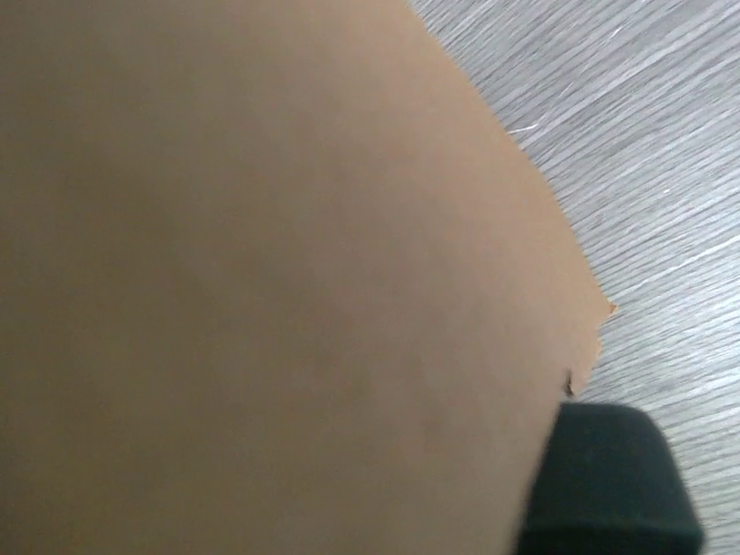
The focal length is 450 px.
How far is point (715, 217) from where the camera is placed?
0.479 ft

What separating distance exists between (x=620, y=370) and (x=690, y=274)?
0.132 ft

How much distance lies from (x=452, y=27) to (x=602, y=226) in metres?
0.098

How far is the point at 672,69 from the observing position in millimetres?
148

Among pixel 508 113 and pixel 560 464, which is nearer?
pixel 560 464

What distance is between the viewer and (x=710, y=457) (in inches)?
5.95

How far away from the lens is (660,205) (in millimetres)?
152

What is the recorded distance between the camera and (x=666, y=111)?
15.0 cm

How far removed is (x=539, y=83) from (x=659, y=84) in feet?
0.128

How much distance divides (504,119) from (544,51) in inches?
1.06

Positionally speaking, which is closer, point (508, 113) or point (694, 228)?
point (694, 228)

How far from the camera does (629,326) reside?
0.159 m

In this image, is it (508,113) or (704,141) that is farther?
(508,113)

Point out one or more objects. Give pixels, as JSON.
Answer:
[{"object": "cardboard panel", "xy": [267, 278]}]

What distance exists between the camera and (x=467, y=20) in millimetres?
177

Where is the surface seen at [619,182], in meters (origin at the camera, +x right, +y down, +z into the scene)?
(0.087, -0.033, 0.158)

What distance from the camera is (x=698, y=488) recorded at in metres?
0.153

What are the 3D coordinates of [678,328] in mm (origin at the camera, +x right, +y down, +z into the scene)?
(104, 18, 153)
